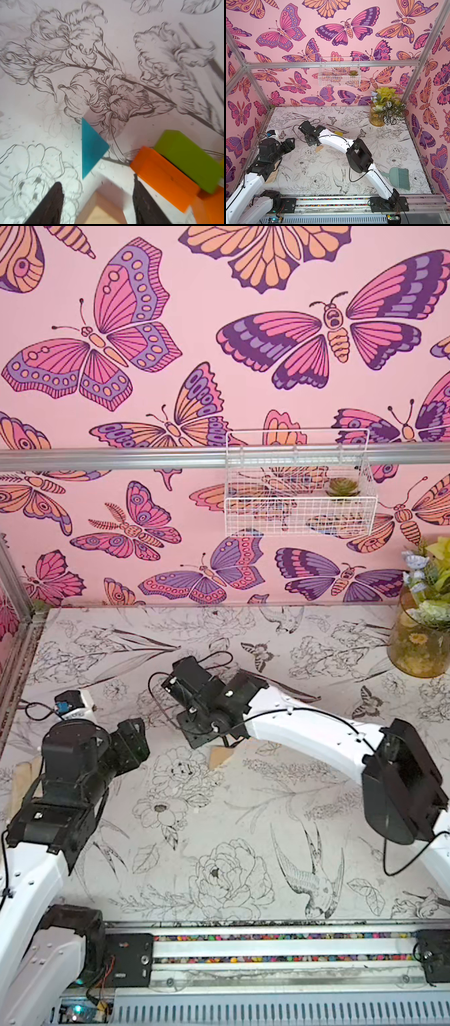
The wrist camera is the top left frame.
Which one is farther, camera-wise: the tan wedge at pixel 100,216 or the point at 114,127?
=> The point at 114,127
Does the point at 218,181 lie beyond 100mm of the camera?
=> Yep
How far is the teal triangle at pixel 92,149 from where the picture was taken in mm?
=> 138mm
